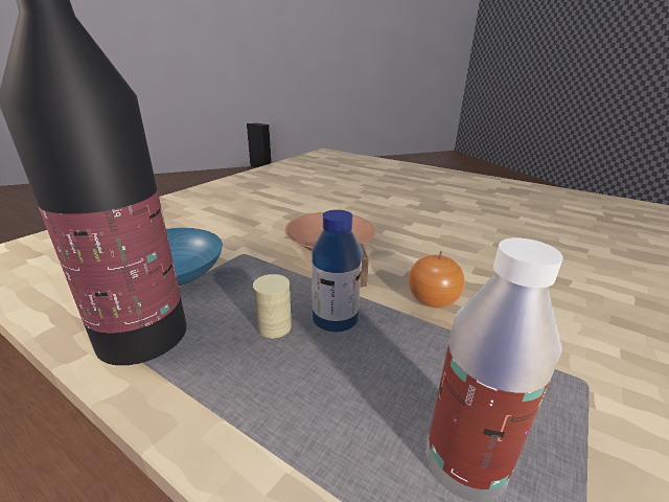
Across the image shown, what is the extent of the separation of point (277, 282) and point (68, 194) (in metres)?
0.190

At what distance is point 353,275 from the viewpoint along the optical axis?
14.49 inches

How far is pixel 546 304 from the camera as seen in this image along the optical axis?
18.8 centimetres

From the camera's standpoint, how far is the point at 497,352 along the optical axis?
0.190 metres

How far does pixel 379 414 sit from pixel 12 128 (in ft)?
1.136

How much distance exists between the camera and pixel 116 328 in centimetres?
32.5

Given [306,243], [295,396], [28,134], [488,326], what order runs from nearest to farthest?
1. [488,326]
2. [28,134]
3. [295,396]
4. [306,243]

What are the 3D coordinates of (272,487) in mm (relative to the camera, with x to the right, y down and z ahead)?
(-43, 163, 250)

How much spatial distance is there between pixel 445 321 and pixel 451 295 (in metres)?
0.032

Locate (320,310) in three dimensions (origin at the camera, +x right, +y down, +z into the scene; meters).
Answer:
(-0.015, 0.063, 0.387)

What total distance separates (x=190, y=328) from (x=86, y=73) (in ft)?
0.828

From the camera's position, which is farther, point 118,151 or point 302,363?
point 302,363

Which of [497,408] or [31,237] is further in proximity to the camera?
[31,237]

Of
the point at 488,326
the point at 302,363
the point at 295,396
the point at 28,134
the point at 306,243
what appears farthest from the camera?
the point at 306,243

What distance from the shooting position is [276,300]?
0.363 m

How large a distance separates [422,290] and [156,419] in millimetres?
286

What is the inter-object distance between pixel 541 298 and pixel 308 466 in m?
0.198

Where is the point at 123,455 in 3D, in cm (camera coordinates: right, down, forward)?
(-53.8, 52.2, 92.8)

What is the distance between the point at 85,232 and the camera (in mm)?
281

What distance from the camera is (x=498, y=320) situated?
0.626 ft

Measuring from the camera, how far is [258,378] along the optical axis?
0.335m

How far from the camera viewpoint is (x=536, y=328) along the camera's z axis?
186mm
